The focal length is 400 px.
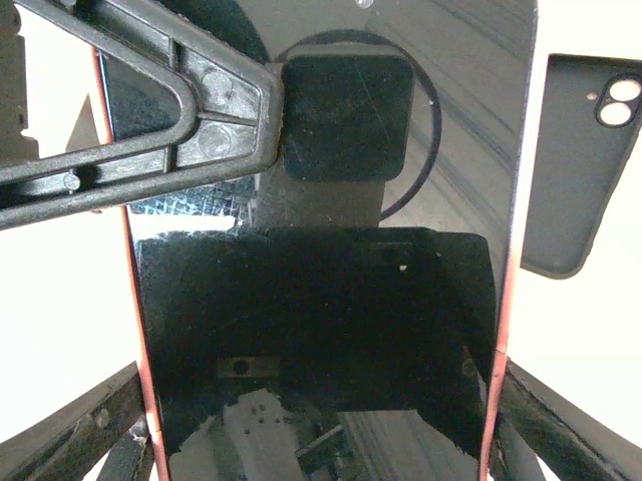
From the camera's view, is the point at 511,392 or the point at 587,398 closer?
the point at 511,392

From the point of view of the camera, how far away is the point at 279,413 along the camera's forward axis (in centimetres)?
8.7

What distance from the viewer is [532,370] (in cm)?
23.2

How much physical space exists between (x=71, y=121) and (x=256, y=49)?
20.11 inches

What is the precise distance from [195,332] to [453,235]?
2.28 inches

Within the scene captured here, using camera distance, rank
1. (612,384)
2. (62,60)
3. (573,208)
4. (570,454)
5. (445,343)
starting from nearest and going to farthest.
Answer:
(570,454), (445,343), (612,384), (573,208), (62,60)

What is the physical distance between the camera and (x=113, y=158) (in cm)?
7.4

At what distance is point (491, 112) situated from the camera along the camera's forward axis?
0.075m

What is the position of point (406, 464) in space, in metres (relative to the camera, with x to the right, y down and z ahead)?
(0.020, 0.052, 0.090)

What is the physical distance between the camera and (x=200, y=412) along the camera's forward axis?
86 millimetres

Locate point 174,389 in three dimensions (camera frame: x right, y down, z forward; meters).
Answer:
(-0.031, 0.033, 0.085)

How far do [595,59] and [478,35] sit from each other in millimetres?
263

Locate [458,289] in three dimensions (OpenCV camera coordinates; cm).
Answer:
(2.9, 1.1, 8.3)

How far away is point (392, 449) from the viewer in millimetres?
89

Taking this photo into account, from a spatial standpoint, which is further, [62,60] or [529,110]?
[62,60]

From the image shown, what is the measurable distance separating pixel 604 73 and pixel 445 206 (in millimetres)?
268

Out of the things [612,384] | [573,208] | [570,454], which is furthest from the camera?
[573,208]

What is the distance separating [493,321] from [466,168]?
33 mm

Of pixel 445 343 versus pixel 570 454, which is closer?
pixel 570 454

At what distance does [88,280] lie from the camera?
1.289ft

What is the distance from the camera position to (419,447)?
8.9cm

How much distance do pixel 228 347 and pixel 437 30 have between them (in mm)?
76

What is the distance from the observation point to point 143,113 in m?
0.075
